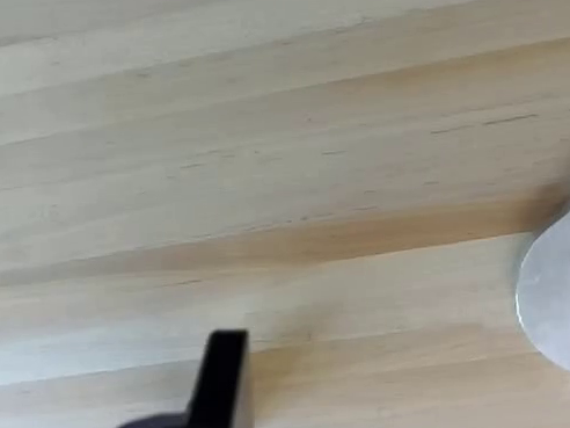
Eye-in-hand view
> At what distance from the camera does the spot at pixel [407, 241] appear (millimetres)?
616
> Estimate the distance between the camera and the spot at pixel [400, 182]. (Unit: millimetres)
604
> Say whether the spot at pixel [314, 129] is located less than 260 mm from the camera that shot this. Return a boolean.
false
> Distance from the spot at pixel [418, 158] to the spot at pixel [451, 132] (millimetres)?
28
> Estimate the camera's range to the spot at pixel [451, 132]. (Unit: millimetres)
587
